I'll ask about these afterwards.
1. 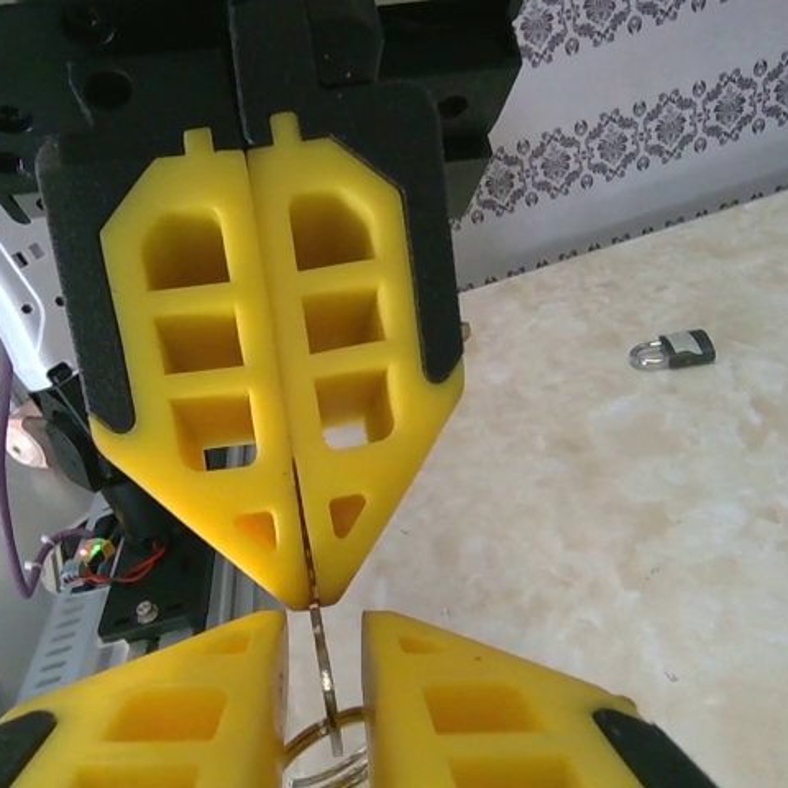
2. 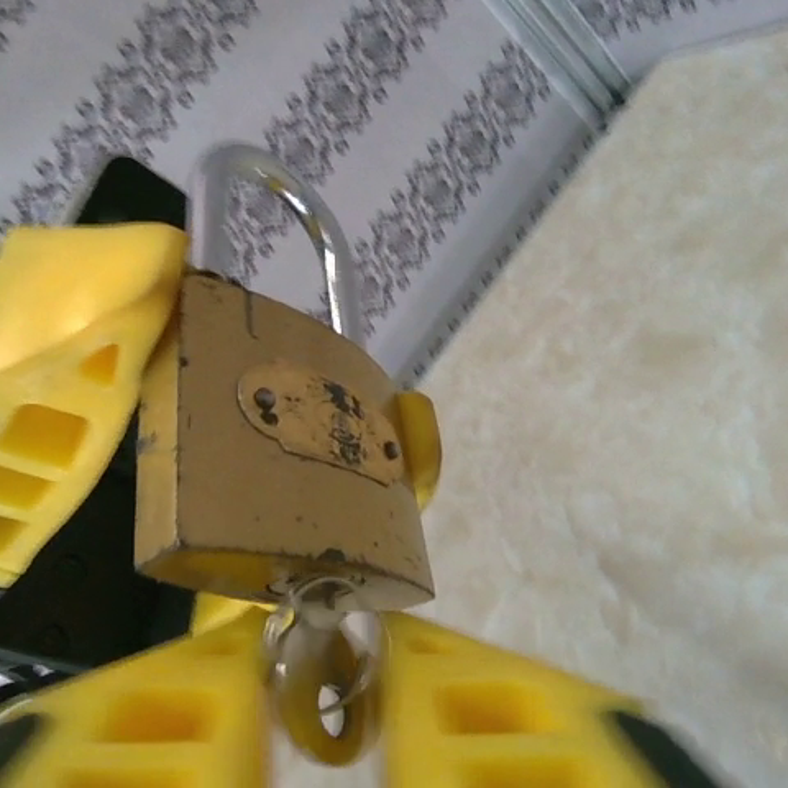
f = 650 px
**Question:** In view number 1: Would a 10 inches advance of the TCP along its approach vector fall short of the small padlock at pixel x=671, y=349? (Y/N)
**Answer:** Y

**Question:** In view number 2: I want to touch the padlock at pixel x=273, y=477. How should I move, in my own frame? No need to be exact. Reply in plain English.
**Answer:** Roughly 0 inches to the left, 1 inch up and 0 inches back.

